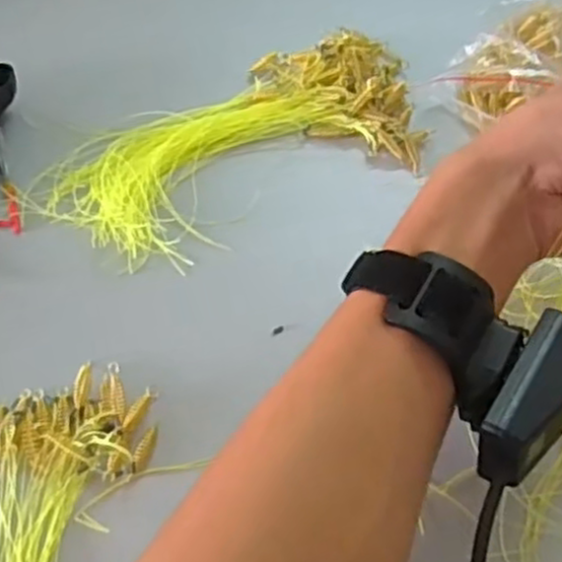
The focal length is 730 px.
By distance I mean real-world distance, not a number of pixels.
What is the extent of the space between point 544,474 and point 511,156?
14.1 cm

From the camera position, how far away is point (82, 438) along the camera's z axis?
317 millimetres

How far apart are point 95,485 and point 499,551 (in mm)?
172

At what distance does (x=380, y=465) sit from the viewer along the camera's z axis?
247 mm

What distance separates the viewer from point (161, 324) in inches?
14.48

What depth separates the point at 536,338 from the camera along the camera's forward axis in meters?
0.287

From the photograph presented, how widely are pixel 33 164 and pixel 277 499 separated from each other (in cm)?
27.8

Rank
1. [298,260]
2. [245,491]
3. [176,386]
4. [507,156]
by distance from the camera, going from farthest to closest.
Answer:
[298,260] → [176,386] → [507,156] → [245,491]

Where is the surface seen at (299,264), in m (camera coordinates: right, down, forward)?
(0.010, -0.009, 0.392)

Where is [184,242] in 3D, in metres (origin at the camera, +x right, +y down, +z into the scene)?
(-0.051, -0.021, 0.395)

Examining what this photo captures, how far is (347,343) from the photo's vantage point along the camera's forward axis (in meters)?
0.265

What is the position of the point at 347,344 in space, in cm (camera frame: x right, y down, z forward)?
(2.4, 2.3, 26.5)

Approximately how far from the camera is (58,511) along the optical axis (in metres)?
0.309

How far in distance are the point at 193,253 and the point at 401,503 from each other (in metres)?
0.189

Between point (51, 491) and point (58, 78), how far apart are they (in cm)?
39.5

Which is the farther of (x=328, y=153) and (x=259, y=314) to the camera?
(x=328, y=153)

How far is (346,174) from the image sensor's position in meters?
0.433

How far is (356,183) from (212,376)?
15.0 cm

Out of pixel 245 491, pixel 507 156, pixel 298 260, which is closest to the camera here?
pixel 245 491

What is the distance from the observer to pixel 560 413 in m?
0.272

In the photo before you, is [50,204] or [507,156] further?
[50,204]

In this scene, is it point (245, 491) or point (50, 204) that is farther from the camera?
point (50, 204)

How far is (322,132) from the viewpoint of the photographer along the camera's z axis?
448 mm
